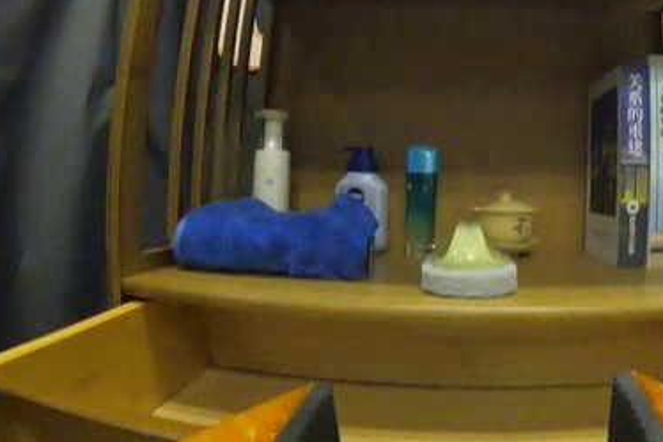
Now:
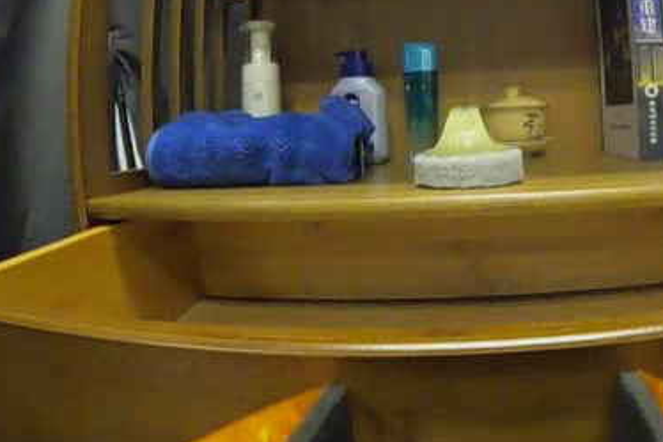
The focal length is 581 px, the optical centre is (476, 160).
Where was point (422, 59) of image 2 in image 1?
[425, 161]
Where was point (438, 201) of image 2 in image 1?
[444, 310]
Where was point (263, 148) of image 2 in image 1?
[284, 245]
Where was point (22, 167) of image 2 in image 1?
[21, 209]
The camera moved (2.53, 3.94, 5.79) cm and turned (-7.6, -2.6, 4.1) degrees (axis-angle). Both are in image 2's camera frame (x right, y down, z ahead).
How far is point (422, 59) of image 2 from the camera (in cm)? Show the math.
In image 1: (425, 161)
Lens distortion: too large to triangulate
Depth by eye ≈ 64.1 cm
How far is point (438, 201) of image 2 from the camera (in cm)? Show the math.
In image 1: (444, 310)
Lens distortion: too large to triangulate
Depth by eye ≈ 35.8 cm
